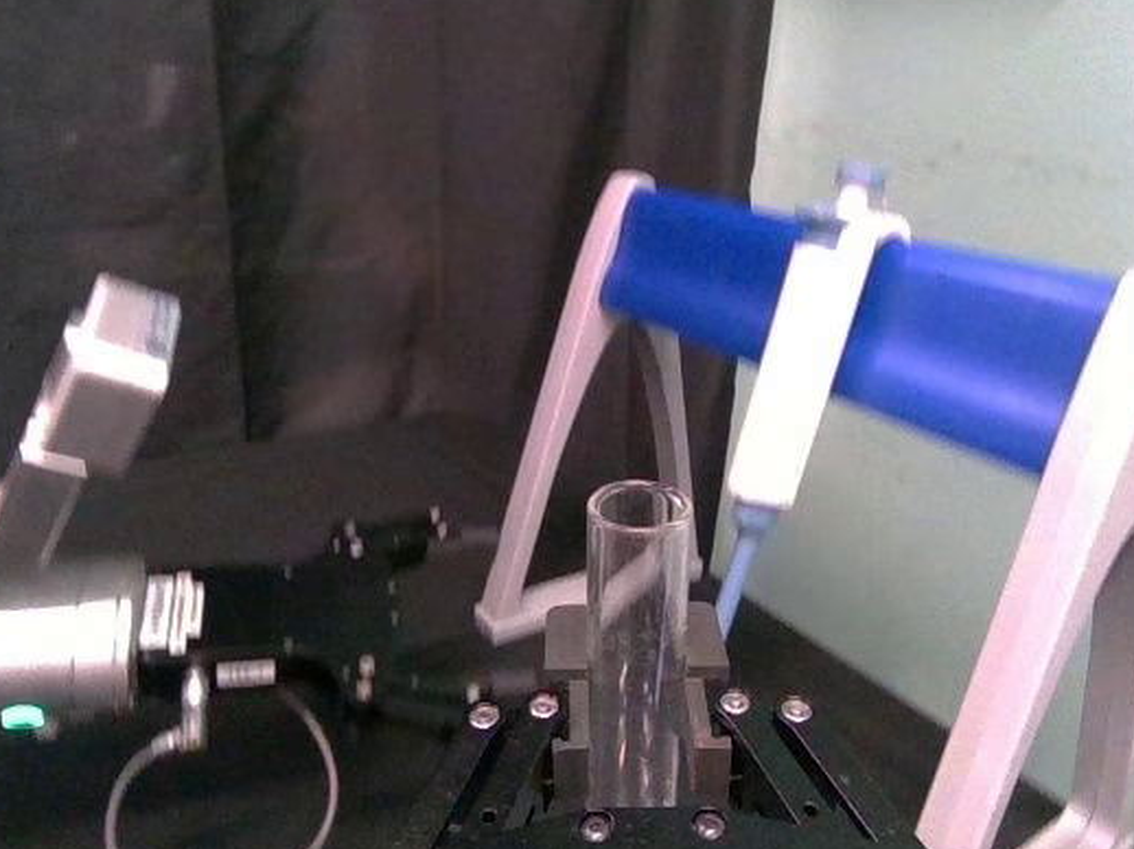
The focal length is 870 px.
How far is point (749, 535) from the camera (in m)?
0.356
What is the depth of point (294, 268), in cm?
74.5
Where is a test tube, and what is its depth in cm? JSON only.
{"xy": [627, 563], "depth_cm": 13.6}
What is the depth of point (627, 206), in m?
0.482
